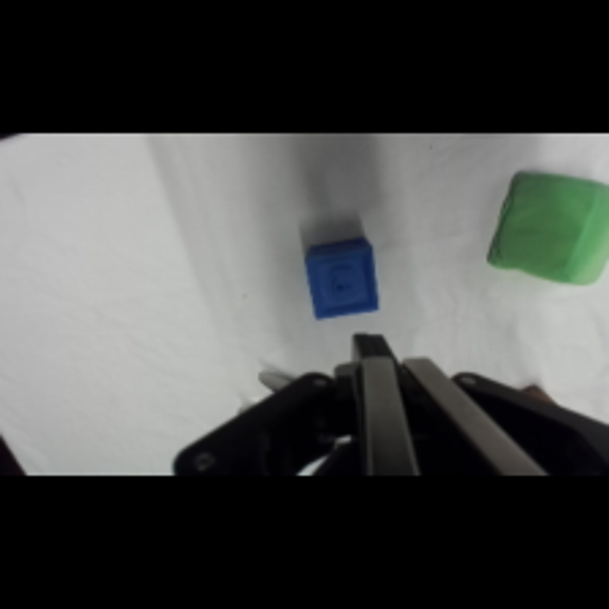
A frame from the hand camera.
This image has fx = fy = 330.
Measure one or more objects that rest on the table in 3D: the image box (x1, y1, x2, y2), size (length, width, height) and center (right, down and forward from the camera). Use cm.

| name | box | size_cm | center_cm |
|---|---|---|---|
| blue cube | [307, 239, 378, 318] | [5.8, 5.5, 5.0] | [3.2, -2.6, 29.4] |

